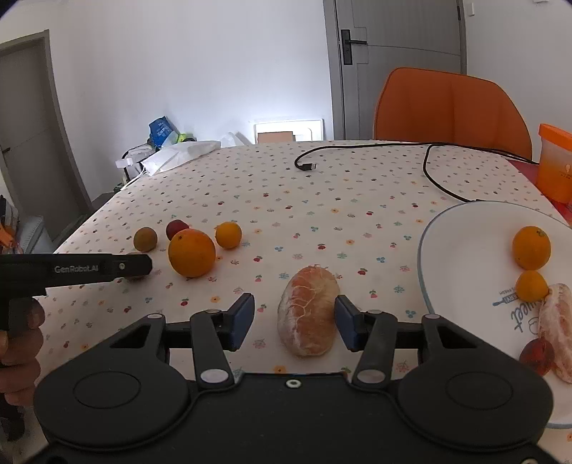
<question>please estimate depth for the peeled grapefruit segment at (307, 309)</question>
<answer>149 millimetres or so.</answer>
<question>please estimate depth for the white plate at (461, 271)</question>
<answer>169 millimetres or so.</answer>
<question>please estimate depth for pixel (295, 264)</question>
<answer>217 millimetres or so.</answer>
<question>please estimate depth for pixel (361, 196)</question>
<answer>294 millimetres or so.</answer>
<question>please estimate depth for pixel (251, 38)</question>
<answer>1322 millimetres or so.</answer>
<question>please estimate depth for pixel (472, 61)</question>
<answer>1056 millimetres or so.</answer>
